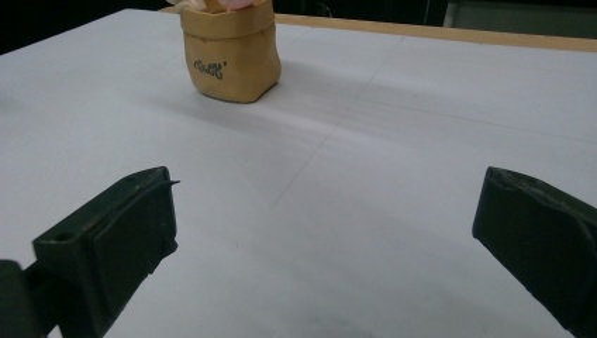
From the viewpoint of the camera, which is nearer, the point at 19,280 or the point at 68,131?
the point at 19,280

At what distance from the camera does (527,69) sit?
0.886 feet

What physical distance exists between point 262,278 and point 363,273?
48mm

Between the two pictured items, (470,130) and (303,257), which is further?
(470,130)

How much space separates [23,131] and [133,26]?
288mm

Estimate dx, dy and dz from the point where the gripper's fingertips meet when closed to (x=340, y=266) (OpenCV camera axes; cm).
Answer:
(1.2, 4.1, 3.6)

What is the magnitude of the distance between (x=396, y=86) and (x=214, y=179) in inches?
6.92

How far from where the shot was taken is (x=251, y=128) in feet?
0.80

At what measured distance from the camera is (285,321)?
132mm

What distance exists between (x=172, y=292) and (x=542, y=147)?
0.24 m

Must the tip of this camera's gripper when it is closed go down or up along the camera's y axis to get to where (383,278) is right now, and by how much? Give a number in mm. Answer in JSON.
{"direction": "down", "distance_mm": 44}

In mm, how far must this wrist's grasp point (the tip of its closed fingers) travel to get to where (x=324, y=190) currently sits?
74

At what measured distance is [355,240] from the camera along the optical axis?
0.521ft

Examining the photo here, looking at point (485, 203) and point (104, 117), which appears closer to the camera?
point (485, 203)

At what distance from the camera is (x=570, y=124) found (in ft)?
0.69

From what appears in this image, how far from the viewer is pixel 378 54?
324 mm

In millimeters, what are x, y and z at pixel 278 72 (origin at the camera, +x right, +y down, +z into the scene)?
(-18, -89, 282)

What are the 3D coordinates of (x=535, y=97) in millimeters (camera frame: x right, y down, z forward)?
(185, -55, 237)

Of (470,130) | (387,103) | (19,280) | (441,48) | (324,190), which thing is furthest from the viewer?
(441,48)

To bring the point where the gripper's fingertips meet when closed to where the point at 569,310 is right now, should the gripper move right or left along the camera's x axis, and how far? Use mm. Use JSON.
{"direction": "right", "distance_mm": 49}

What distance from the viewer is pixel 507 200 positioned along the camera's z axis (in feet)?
0.25

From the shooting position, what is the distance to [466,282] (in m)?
0.14

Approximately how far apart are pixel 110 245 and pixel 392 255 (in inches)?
4.92

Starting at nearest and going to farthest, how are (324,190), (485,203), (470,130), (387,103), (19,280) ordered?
(19,280)
(485,203)
(324,190)
(470,130)
(387,103)

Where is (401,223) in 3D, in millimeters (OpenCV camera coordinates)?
(56, 29, 164)

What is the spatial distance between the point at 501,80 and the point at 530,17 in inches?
55.92

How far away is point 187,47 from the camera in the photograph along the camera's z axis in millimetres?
259
